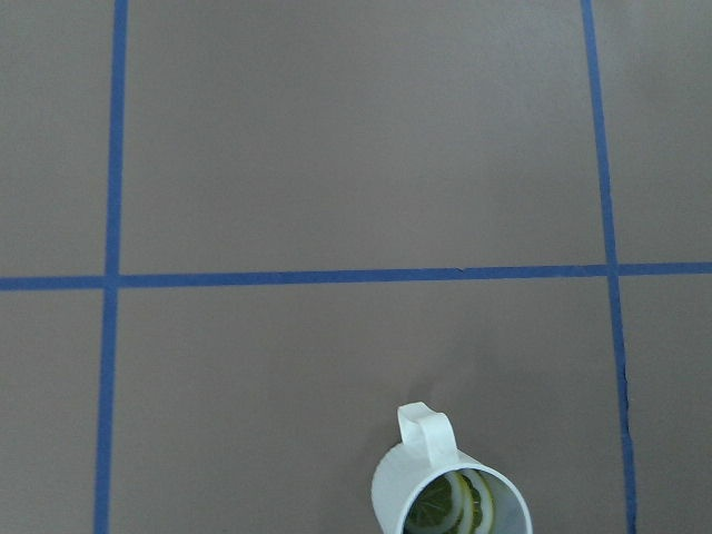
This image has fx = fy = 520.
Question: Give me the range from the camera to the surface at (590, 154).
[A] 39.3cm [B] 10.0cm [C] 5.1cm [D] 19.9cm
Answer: [A] 39.3cm

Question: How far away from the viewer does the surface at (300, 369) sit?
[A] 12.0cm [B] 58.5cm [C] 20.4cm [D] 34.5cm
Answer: [D] 34.5cm

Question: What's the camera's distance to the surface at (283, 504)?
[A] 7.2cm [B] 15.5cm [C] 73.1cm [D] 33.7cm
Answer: [D] 33.7cm

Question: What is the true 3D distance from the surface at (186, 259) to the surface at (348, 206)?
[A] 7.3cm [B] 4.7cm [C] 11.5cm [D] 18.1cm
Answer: [C] 11.5cm

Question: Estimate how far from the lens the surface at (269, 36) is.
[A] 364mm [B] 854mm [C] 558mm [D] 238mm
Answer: [A] 364mm

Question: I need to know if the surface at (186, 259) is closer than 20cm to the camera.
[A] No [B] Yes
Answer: [A] No

